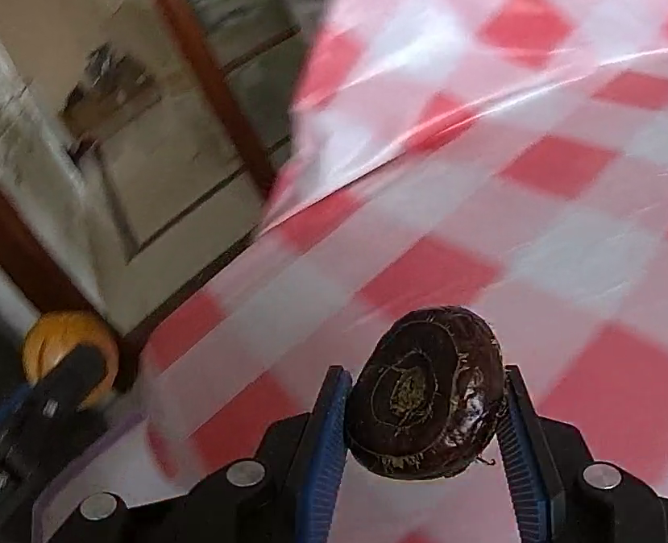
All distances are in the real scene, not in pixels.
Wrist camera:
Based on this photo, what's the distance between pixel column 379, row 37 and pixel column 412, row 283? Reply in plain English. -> About 0.176 meters, straight-line.
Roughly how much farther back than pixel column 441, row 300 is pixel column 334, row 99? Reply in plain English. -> Pixel column 334, row 99 is 0.086 meters farther back.
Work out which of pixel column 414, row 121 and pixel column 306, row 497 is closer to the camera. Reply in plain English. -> It's pixel column 306, row 497.
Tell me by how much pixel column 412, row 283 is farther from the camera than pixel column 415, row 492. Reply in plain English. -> Pixel column 412, row 283 sits 0.077 meters further back.
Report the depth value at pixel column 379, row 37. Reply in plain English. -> Estimated at 0.307 meters.
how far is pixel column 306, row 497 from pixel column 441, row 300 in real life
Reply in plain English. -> It's about 0.164 meters.
